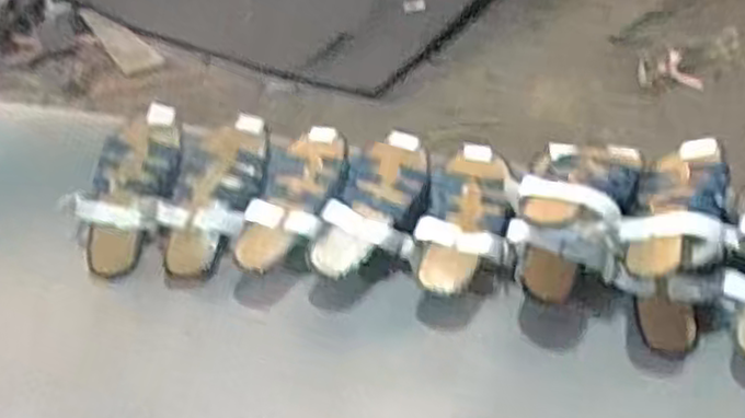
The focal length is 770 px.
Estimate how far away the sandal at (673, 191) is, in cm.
80.3
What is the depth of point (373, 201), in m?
0.879
